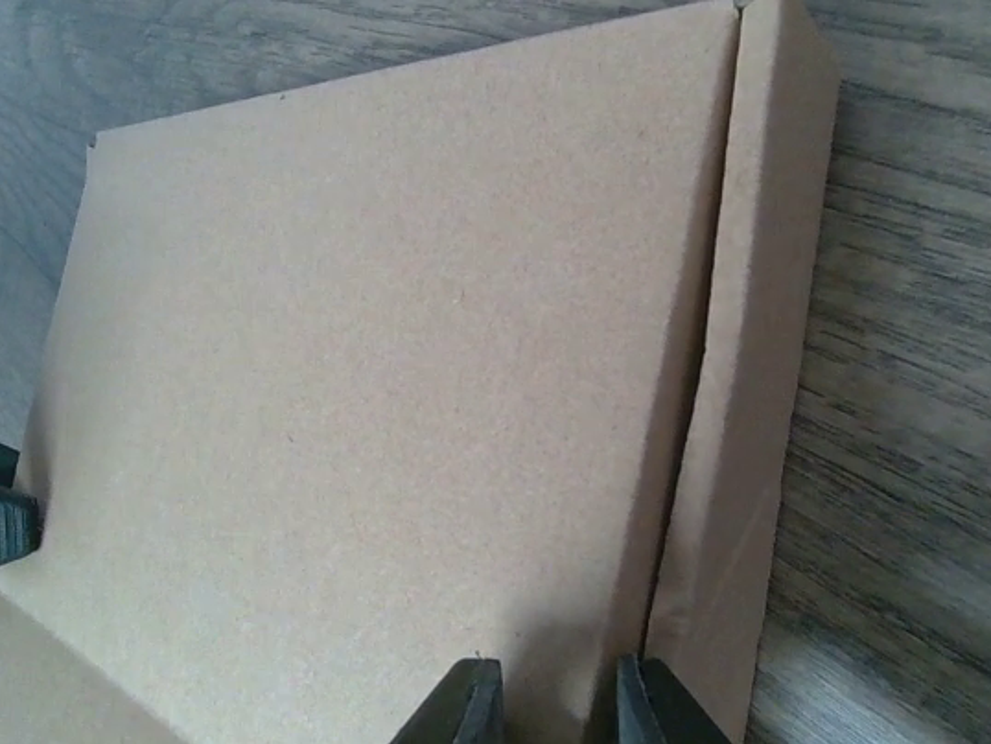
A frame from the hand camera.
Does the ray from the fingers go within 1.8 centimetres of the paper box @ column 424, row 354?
No.
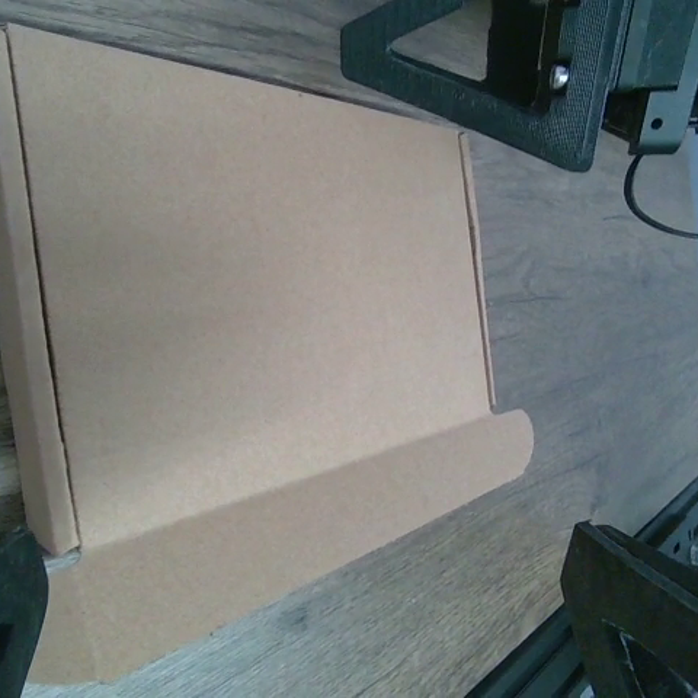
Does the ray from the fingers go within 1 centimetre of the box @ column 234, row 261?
No.
